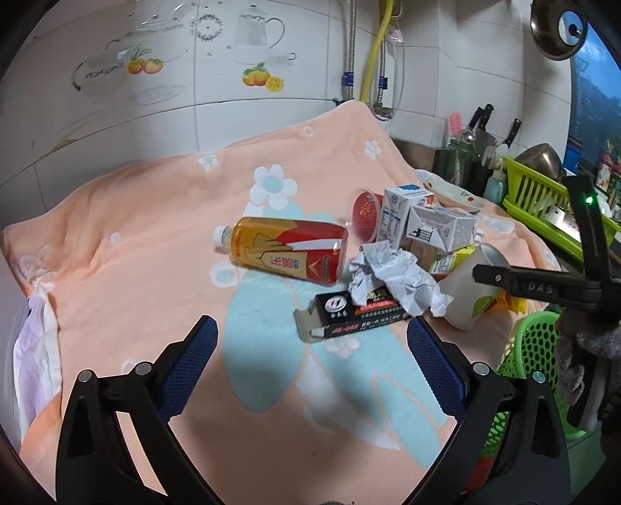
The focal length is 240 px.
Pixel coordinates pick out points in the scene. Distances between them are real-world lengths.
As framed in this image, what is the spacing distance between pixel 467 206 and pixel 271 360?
0.536m

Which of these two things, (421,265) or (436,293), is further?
(421,265)

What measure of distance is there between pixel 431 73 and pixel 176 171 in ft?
2.493

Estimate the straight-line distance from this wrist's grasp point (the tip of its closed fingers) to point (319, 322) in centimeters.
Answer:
10.5

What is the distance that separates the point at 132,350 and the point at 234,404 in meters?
0.135

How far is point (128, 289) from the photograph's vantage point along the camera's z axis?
263 millimetres

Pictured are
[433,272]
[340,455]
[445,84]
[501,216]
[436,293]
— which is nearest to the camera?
[340,455]

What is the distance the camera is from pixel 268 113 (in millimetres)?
441

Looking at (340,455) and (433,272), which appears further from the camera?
(433,272)

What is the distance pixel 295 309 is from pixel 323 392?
0.095 meters

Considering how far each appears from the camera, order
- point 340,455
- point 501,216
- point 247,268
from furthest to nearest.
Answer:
point 501,216 → point 247,268 → point 340,455

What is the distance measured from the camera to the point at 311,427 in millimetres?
155

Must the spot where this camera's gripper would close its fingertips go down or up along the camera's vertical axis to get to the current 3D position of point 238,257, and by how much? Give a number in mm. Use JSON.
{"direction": "up", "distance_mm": 26}

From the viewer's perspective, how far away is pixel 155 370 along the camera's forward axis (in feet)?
0.205

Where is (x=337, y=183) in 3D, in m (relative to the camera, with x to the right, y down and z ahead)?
(0.053, -0.146, 0.502)

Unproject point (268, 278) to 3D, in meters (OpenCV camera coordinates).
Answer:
(-0.057, 0.036, 0.304)

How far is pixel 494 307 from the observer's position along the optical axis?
0.839 feet

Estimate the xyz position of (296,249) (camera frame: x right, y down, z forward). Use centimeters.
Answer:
(-1.8, -0.1, 27.0)

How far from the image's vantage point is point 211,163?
1.255ft

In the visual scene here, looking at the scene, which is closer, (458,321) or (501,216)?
(458,321)

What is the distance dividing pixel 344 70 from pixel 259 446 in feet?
2.401

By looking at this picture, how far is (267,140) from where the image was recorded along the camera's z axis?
17.81 inches

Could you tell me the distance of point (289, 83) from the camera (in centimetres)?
43.2

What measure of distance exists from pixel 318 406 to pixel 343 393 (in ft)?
0.081

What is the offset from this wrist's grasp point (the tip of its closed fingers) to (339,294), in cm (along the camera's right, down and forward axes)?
(3.0, 1.2, 12.6)

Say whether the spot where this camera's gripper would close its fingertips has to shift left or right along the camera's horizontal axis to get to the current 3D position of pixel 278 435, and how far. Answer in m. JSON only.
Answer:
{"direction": "left", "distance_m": 0.026}

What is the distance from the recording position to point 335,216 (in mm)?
453
